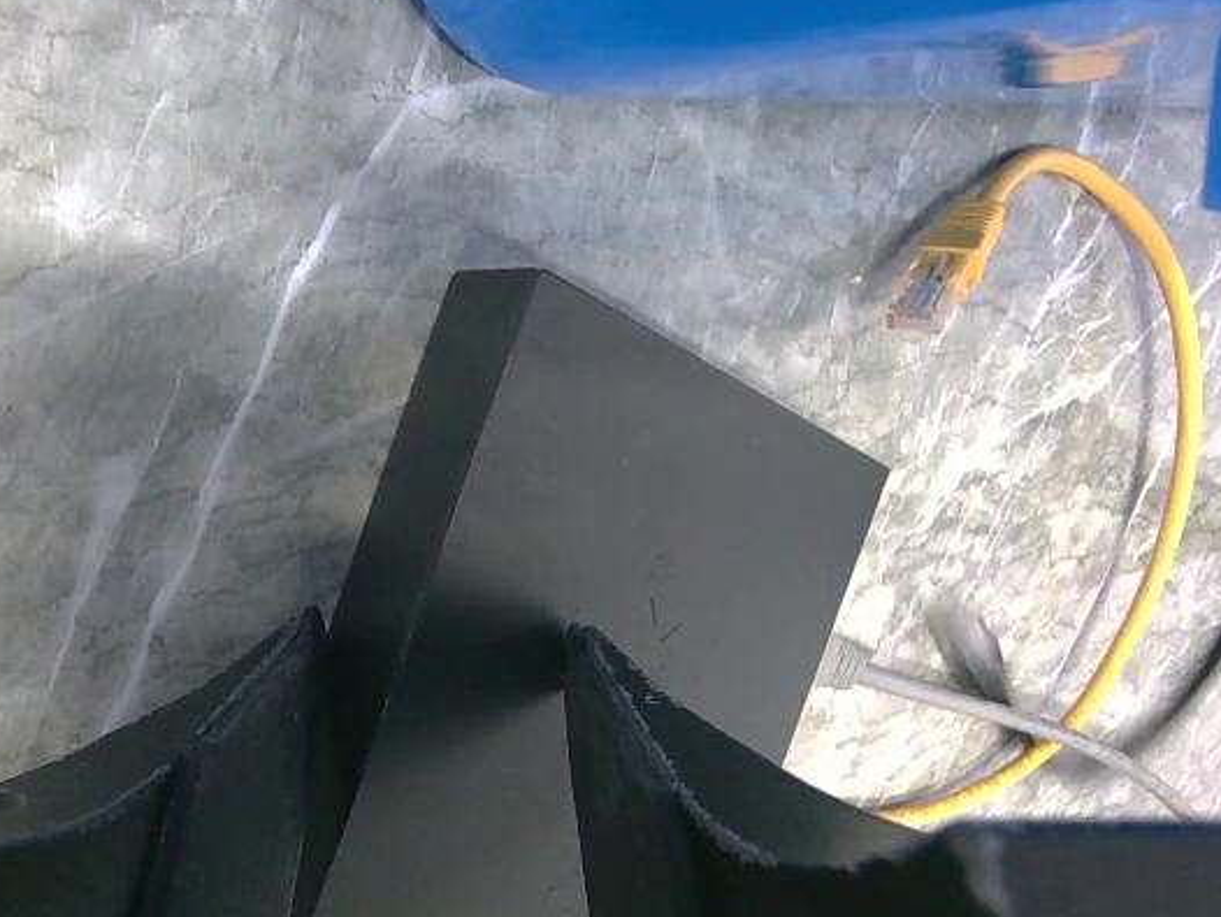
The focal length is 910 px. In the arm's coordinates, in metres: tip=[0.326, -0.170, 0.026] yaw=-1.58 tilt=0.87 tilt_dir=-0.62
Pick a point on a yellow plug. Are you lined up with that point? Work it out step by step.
Yellow plug: at (955, 254)
Spot straight below the gripper: (443, 640)
Offset right in the picture ≈ 0.123 m
Offset up in the picture ≈ 0.068 m
Picture right, in the arm's axes = (cos(yaw), sin(yaw)) = (cos(-1.58), sin(-1.58)) = (-0.009, -1.000)
Picture up, in the arm's axes = (-sin(yaw), cos(yaw)) = (1.000, -0.009)
Move = offset right × picture right + offset up × picture up = 0.123 × (-0.009, -1.000) + 0.068 × (1.000, -0.009) = (0.067, -0.124) m
Goal = tip + move = (0.326, -0.170) + (0.067, -0.124) = (0.393, -0.294) m
Length of the move = √(0.067² + (-0.124)²) = 0.141 m
Lined up (within 0.02 m)? 0.141 ≥ 0.02, so no
